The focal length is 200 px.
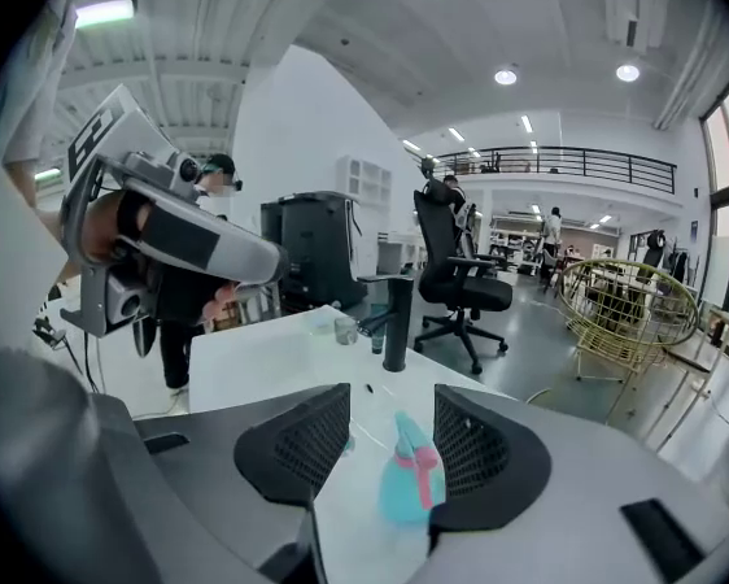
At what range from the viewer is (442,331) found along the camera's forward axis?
117.2cm

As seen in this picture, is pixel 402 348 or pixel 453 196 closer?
pixel 402 348

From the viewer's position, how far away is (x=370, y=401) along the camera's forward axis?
11.54 inches

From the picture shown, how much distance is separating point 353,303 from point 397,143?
3.147 metres

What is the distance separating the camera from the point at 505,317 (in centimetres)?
161.3

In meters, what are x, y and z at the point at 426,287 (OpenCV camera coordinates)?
(0.366, -0.027, 1.123)

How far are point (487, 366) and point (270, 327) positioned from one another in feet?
3.730

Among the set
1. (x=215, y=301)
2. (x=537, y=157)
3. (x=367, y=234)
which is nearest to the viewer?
(x=215, y=301)

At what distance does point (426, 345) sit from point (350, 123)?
10.217ft

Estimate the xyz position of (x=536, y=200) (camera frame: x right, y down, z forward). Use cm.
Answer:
(446.9, -245.2, 374.0)

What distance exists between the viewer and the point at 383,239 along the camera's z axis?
2.716m

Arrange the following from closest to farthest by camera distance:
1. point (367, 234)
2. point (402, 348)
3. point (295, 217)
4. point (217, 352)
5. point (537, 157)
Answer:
point (402, 348)
point (217, 352)
point (295, 217)
point (367, 234)
point (537, 157)

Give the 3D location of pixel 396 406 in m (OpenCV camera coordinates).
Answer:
(0.047, 0.180, 0.278)

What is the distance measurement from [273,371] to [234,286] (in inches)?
11.65

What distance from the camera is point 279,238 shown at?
1727 mm

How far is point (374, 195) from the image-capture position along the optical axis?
112.84 inches

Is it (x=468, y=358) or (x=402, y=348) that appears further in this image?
(x=468, y=358)

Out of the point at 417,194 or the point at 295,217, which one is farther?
the point at 295,217

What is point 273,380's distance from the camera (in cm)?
33.7

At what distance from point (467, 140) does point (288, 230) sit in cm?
692.5

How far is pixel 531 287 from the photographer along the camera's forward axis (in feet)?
8.917

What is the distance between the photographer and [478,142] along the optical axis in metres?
4.799

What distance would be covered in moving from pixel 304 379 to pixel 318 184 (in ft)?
8.390
